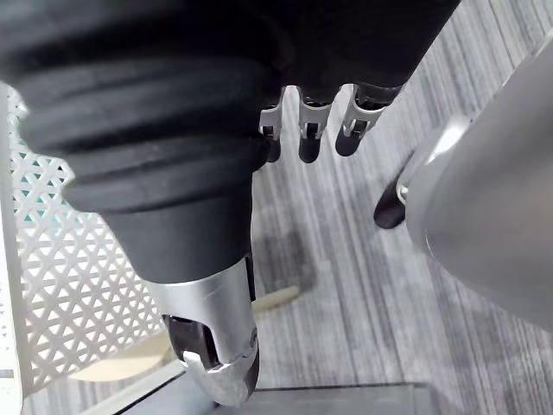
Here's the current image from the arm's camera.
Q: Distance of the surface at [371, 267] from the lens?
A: Looks like 60.0 centimeters.
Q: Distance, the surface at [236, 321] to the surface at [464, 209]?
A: It comes to 13.6 centimeters.
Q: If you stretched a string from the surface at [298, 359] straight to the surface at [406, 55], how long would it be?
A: Straight line: 69.7 centimeters.
